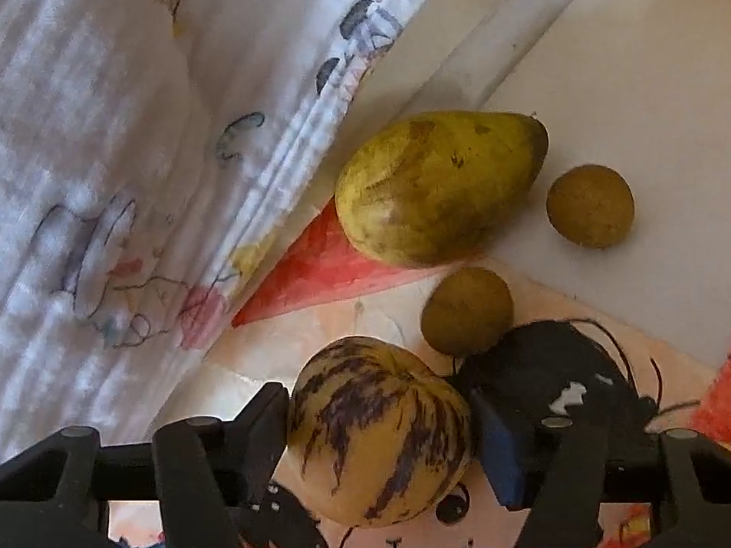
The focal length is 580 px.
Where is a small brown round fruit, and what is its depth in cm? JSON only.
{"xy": [469, 309], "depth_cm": 17.1}
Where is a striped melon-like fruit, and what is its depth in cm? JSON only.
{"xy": [380, 434], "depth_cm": 11.6}
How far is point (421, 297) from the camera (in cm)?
20.4
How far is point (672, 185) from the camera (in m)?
0.170
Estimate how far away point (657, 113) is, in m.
0.188
